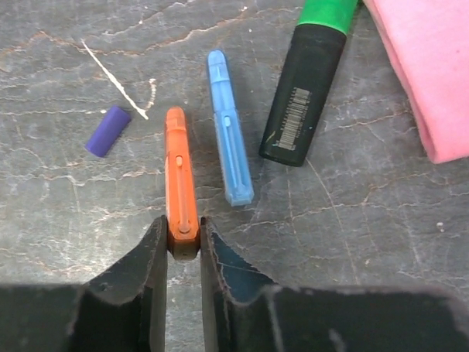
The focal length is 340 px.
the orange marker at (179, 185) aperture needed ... 12 mm
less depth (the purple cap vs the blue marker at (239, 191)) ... the blue marker
